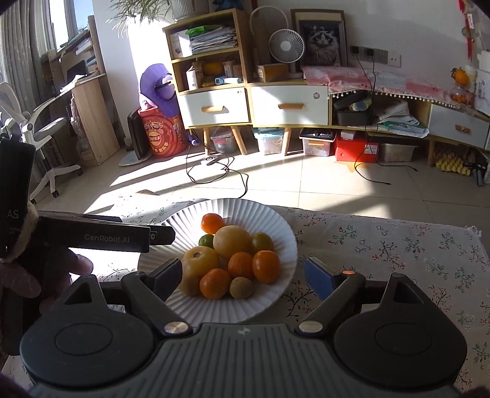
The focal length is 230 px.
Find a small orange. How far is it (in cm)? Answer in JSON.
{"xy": [240, 261], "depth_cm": 25.4}
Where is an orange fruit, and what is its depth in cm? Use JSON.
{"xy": [215, 283], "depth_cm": 23.8}
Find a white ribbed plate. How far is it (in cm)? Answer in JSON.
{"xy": [256, 217], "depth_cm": 33.1}
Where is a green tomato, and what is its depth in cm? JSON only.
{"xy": [206, 239], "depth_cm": 30.6}
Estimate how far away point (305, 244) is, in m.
0.313
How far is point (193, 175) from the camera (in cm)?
114.6
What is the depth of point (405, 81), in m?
0.756
